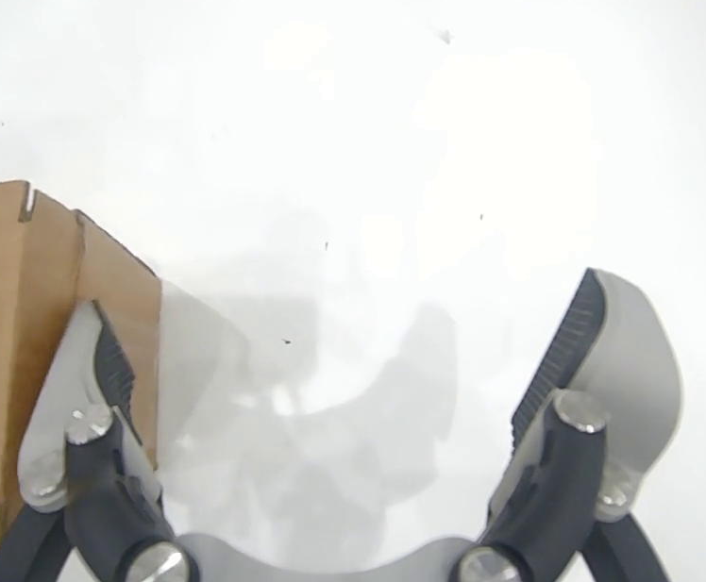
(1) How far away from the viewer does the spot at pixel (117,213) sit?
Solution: Around 19.8 cm.
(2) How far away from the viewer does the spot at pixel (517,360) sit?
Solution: Around 21.1 cm.
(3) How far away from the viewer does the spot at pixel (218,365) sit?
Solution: Around 19.0 cm.
